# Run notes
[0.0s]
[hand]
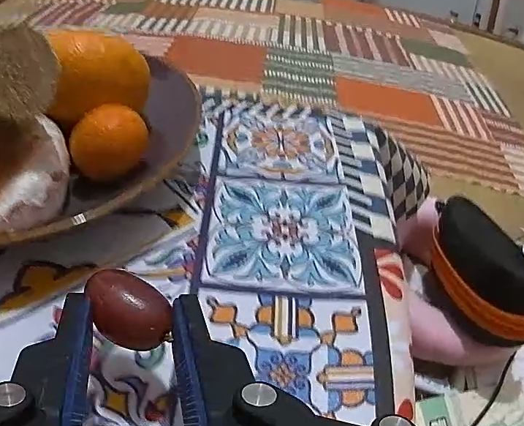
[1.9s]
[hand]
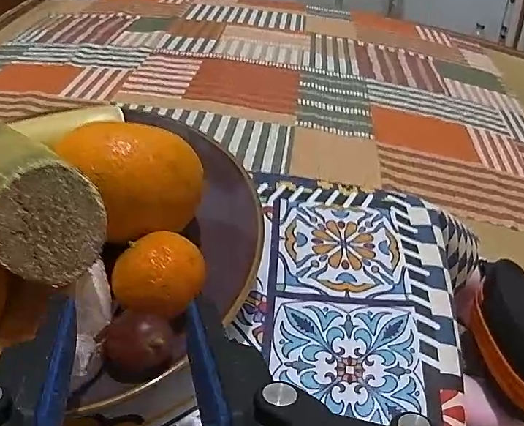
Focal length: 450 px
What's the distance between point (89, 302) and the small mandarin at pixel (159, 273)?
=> approx. 2.5 cm
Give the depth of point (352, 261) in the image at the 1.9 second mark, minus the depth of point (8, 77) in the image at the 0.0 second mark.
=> 8.5 cm
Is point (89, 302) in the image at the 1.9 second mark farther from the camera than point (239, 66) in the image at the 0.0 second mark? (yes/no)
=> no
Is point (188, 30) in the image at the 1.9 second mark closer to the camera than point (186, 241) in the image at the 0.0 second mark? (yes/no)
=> no
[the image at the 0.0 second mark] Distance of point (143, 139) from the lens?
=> approx. 17.6 cm
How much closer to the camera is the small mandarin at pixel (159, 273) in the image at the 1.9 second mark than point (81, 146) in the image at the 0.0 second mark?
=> 2.4 cm
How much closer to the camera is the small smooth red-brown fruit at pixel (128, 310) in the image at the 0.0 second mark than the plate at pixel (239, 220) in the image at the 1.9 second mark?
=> 8.0 cm
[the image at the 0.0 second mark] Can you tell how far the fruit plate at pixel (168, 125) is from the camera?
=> approx. 21.0 cm
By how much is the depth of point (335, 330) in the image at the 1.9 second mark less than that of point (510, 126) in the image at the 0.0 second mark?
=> 56.0 cm
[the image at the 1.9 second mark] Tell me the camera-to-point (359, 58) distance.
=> approx. 89.7 cm
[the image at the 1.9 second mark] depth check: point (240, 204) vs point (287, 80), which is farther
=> point (287, 80)
